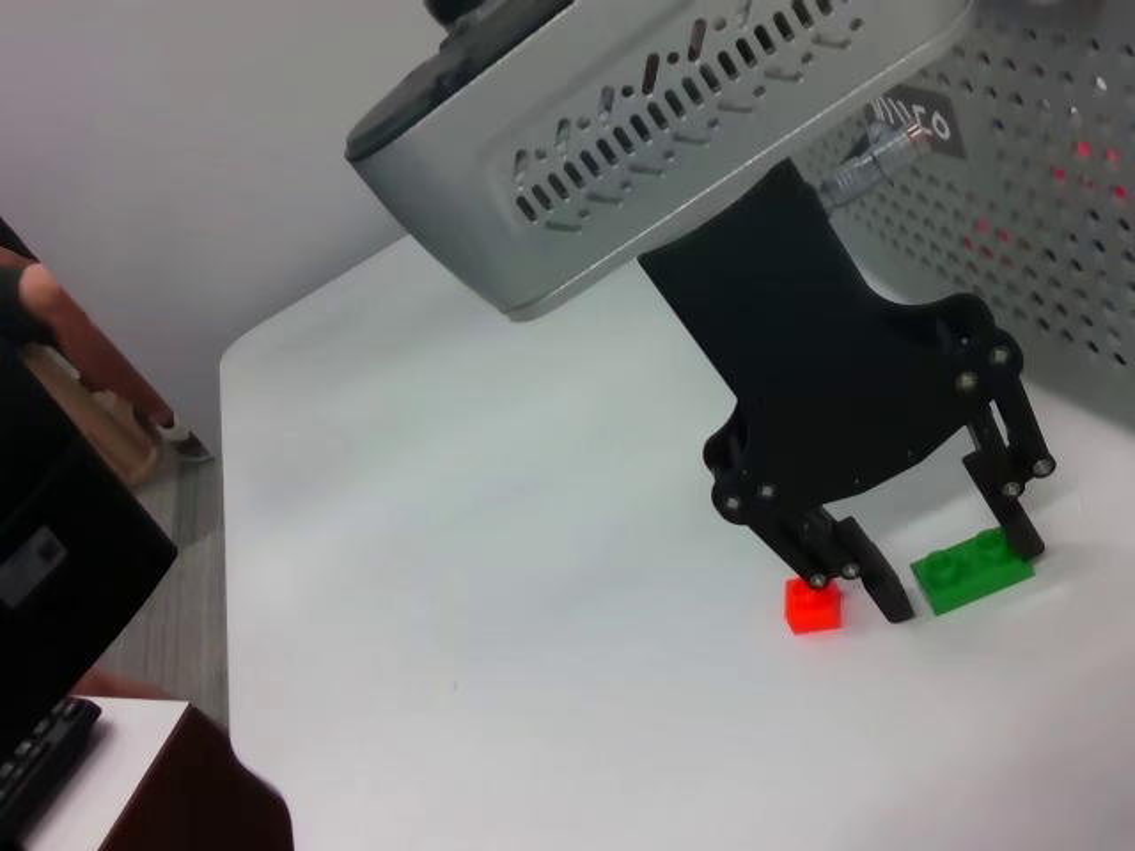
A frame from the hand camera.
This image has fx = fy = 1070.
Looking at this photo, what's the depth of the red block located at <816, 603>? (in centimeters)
33.6 cm
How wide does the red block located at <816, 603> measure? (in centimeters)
1.7 cm
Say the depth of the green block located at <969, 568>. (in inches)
12.7 in
